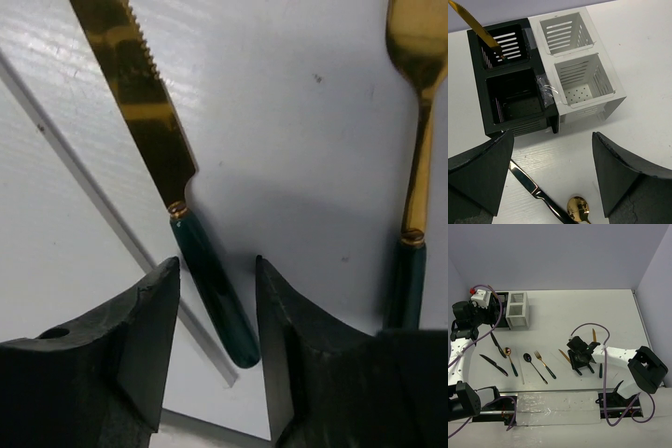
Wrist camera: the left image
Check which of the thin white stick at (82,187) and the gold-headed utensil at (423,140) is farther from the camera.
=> The thin white stick.
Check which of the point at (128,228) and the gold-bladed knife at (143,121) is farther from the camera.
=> The point at (128,228).
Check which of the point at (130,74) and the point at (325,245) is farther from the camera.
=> The point at (325,245).
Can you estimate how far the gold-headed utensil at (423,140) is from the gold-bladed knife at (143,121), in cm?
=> About 9.1 centimetres.
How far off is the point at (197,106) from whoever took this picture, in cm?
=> About 11.9 centimetres.
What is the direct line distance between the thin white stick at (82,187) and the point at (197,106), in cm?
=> About 5.7 centimetres.
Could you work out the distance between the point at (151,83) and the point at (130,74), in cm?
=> About 0.7 centimetres.
